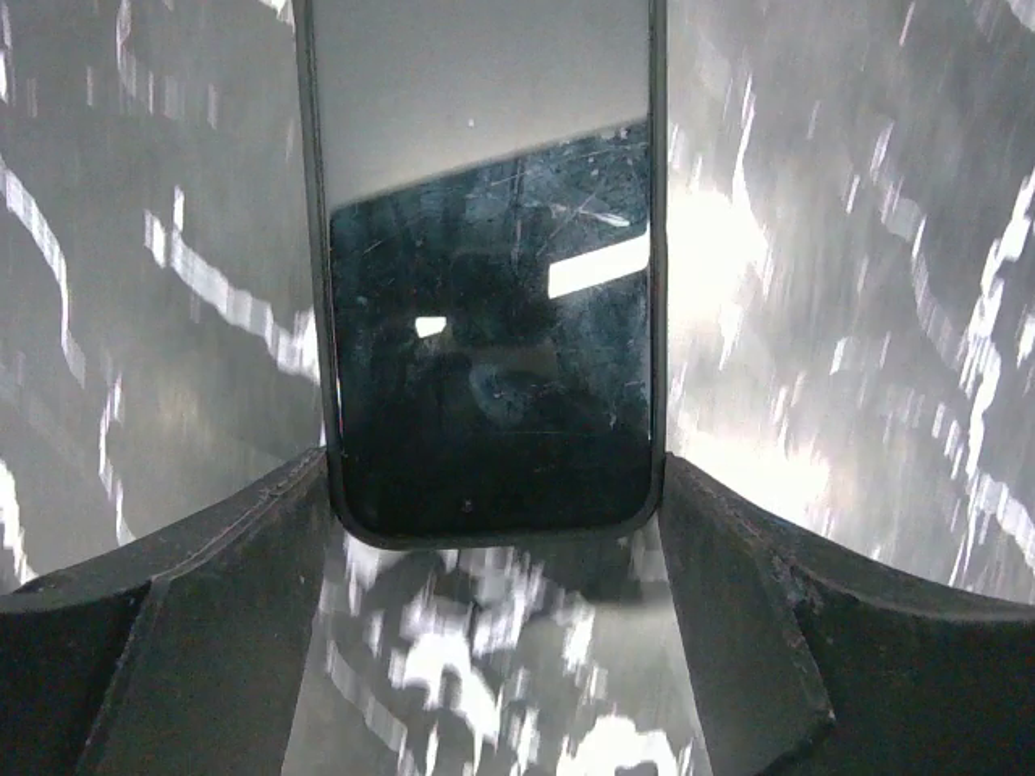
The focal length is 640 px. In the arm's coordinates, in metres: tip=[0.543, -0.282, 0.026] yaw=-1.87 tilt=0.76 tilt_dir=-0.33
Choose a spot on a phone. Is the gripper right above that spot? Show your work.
Phone: pixel (487, 324)
Spot straight below the gripper: (497, 470)
Error right in the picture ≈ -0.002 m
Error up in the picture ≈ 0.034 m
Picture right, in the arm's axes = (cos(yaw), sin(yaw)) = (cos(-1.87), sin(-1.87)) = (-0.295, -0.956)
Picture up, in the arm's axes = (-sin(yaw), cos(yaw)) = (0.956, -0.295)
Move = error right · picture right + error up · picture up = -0.002 · (-0.295, -0.956) + 0.034 · (0.956, -0.295) = (0.033, -0.008) m
Goal = tip + move = (0.543, -0.282) + (0.033, -0.008) = (0.576, -0.290) m
Distance to move = √(0.033² + (-0.008)²) = 0.034 m
Lined up (within 0.02 m)? 0.034 ≥ 0.02, so no
